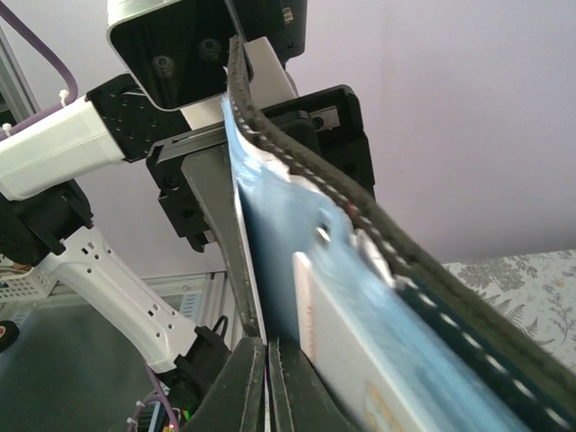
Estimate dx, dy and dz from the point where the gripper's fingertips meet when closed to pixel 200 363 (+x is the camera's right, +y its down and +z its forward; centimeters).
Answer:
(-10.5, 14.7, 37.4)

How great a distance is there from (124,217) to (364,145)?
2.166 feet

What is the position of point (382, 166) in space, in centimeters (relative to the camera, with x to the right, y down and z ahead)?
(16.4, -8.6, 69.3)

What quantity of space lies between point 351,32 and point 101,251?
1.503 ft

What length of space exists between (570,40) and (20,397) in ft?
3.37

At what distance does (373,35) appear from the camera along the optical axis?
575 millimetres

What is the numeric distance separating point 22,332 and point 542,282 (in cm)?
98.3

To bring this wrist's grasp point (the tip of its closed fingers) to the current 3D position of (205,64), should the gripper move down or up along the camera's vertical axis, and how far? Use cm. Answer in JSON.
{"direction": "up", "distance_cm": 9.3}

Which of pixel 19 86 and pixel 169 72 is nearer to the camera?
pixel 169 72

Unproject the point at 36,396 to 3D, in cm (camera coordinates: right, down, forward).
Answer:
(-41.8, 30.0, 60.9)

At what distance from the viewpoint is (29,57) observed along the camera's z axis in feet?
1.91

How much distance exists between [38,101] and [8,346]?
1.539 ft

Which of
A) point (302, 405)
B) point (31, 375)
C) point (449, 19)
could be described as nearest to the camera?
point (302, 405)

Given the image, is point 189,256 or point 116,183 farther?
point 189,256

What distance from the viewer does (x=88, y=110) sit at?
10.73 inches

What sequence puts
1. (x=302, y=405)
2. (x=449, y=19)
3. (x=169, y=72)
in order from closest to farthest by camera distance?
(x=302, y=405) → (x=169, y=72) → (x=449, y=19)

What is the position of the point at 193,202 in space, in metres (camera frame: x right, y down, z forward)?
(-0.048, -0.007, 0.193)

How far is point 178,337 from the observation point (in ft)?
1.50

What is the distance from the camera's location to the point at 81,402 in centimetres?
59.1

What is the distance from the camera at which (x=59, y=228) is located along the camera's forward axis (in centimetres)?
39.6

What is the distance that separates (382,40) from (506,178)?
13.57 inches

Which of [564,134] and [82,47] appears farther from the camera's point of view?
[564,134]

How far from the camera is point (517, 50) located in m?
0.60

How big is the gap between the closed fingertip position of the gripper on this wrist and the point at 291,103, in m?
0.12

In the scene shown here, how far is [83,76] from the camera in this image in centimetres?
59.6

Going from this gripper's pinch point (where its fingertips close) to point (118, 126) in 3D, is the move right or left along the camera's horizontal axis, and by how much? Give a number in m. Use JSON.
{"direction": "left", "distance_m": 0.118}

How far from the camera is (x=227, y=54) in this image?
5.73 inches
